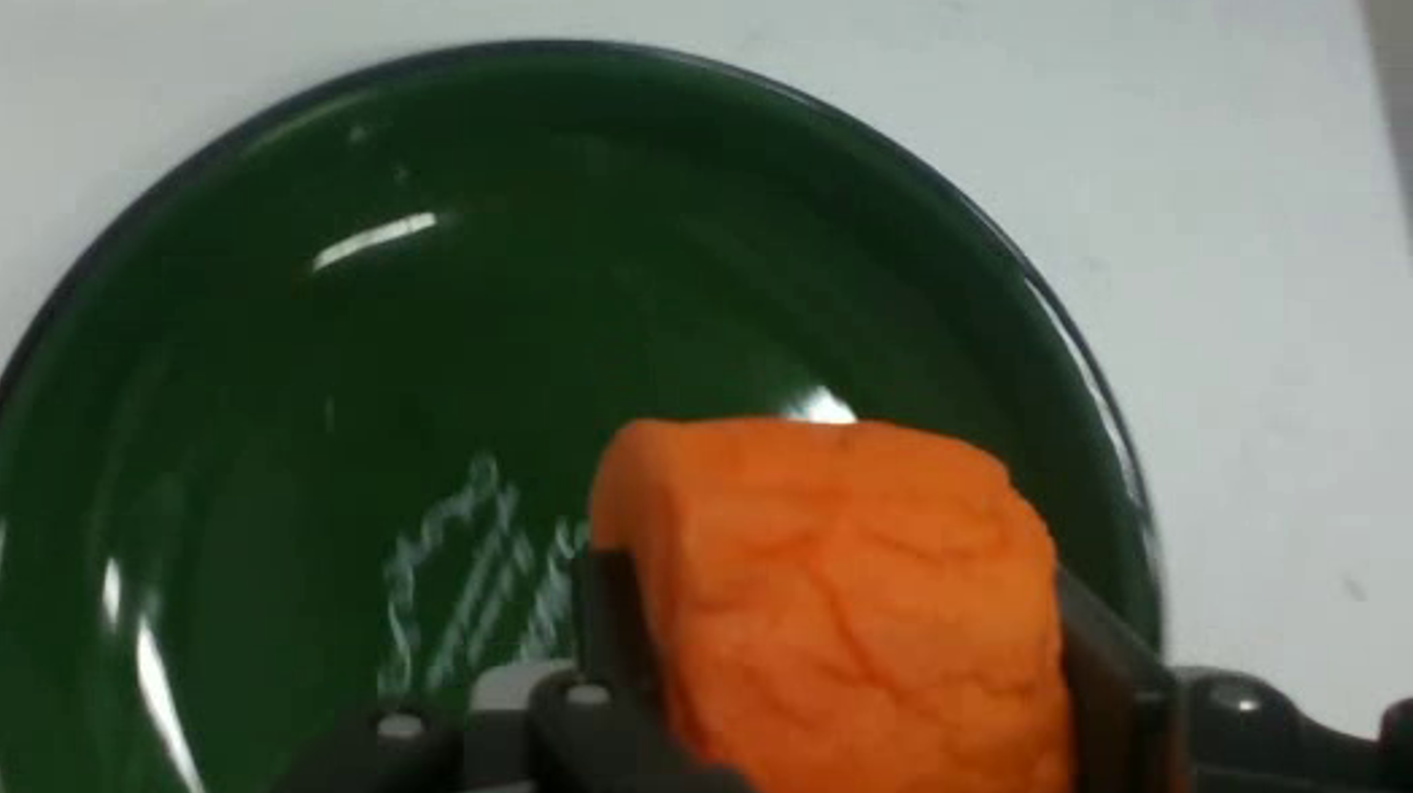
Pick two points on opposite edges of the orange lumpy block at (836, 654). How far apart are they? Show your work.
Physical size ≈ 3.8 cm
Opposite edges: (659, 654), (1058, 654)
Size in the image = 1058 - 659 = 399 px
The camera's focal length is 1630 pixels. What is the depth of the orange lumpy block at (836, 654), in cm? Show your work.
Depth = focal length · physical size / size in the image = 1630 · 3.8 / 399 = 15.5 cm
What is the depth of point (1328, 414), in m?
0.35
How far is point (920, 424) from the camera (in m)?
0.33
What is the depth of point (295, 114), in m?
0.33
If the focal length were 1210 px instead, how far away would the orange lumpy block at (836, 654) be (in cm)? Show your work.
Depth = focal length · physical size / size in the image = 1210 · 3.8 / 399 = 11.5 cm
